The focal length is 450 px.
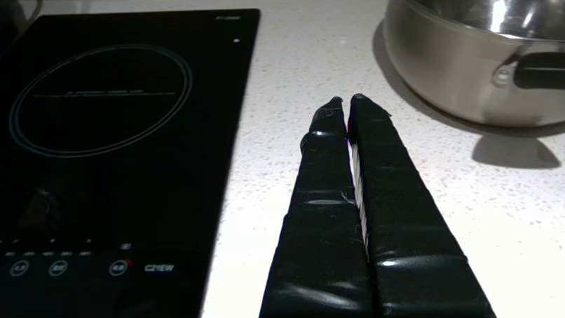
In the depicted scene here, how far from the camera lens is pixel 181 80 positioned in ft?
1.464

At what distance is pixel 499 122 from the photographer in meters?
0.350

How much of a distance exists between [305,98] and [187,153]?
0.116 meters

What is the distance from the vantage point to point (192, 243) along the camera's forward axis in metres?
0.328

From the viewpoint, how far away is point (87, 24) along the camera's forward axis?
0.525 m

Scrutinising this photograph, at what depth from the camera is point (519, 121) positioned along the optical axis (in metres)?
0.340

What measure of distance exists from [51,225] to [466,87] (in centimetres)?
33.1

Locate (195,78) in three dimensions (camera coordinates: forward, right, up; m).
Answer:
(0.446, -0.084, 0.079)

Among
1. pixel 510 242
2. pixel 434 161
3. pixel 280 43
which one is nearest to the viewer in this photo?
pixel 510 242

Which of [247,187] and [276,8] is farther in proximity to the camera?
[276,8]

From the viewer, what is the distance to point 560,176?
1.071ft

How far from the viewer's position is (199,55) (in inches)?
18.45

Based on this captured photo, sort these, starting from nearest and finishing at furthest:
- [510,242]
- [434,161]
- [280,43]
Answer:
1. [510,242]
2. [434,161]
3. [280,43]

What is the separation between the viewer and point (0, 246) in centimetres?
34.5

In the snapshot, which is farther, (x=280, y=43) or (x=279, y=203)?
(x=280, y=43)

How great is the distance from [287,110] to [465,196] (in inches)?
6.63

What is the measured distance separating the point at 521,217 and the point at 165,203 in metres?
0.261

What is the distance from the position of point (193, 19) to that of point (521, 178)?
0.378 m

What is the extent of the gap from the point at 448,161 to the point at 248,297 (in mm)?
183

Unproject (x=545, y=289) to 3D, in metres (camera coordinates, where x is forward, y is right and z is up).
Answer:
(0.275, 0.165, -0.082)

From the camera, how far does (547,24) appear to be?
1.304ft

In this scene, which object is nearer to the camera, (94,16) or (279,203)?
(279,203)

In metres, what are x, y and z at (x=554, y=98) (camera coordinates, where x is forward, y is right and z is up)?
(0.315, 0.200, 0.044)
